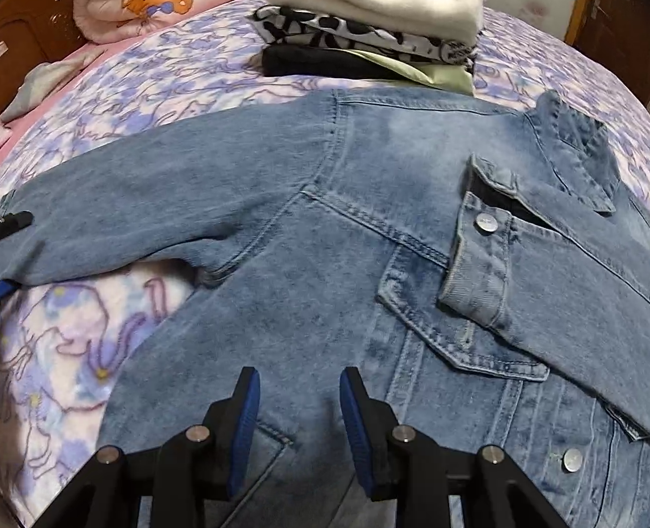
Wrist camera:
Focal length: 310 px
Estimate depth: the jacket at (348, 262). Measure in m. 0.173 metres
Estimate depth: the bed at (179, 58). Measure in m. 0.400 metres
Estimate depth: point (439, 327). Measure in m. 0.161 metres
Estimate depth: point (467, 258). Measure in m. 0.173 metres
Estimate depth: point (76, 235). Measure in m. 0.201 metres
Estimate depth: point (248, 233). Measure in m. 0.177 metres
